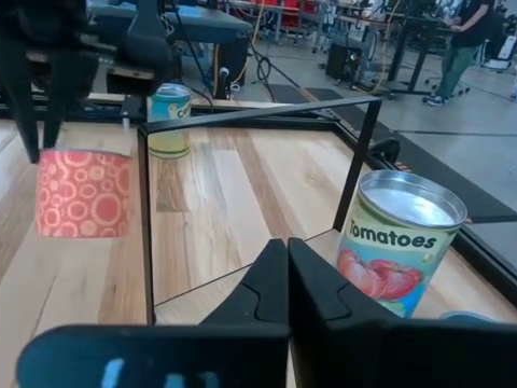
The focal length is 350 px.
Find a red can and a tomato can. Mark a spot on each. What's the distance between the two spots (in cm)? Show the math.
Red can: at (83, 193), depth ~ 22.8 cm
Tomato can: at (399, 253), depth ~ 20.9 cm
Gap across the image ~ 20.2 cm
Depth gap = 22.8 - 20.9 = 1.9 cm
Straight-line distance = sqrt(gap across the image**2 + depth gap**2) = sqrt(20.2**2 + 1.9**2) = 20.3 cm
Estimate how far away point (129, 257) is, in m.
0.35
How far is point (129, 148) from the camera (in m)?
0.56
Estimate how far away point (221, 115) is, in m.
0.20
